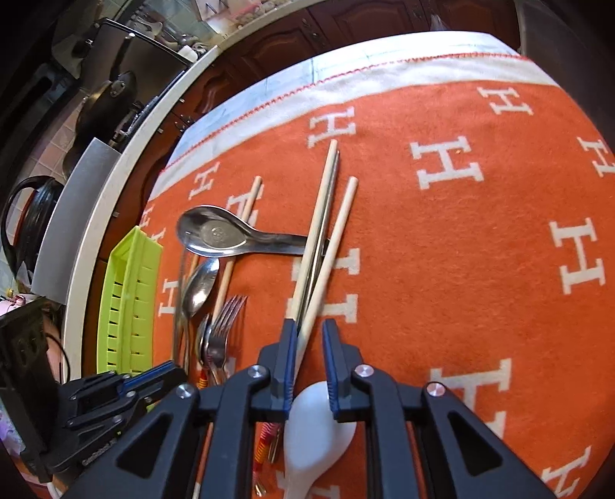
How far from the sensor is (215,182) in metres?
0.25

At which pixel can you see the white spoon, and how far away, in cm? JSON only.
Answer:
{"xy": [314, 434], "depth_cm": 9.8}

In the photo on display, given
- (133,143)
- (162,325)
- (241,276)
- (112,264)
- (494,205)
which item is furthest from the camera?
(133,143)

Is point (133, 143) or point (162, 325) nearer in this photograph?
point (162, 325)

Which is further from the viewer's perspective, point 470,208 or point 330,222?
point 330,222

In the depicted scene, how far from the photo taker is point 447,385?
9.1 cm

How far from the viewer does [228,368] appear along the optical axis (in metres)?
0.15

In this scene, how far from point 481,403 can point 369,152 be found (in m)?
0.18

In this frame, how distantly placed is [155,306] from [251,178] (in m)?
0.18

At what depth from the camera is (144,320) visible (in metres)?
0.21

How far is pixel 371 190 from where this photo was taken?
0.15 metres

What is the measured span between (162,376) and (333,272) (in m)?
0.15

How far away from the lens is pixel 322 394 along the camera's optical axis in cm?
11.1

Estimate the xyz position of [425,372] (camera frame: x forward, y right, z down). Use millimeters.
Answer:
(99, 59, 55)

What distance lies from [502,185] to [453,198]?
0.04 meters

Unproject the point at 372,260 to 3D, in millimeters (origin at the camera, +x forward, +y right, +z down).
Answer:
(133, 37, -3)

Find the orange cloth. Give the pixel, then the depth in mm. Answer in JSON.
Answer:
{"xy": [461, 268], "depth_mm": 107}

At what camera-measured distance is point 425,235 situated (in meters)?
0.12

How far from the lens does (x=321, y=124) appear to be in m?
0.20
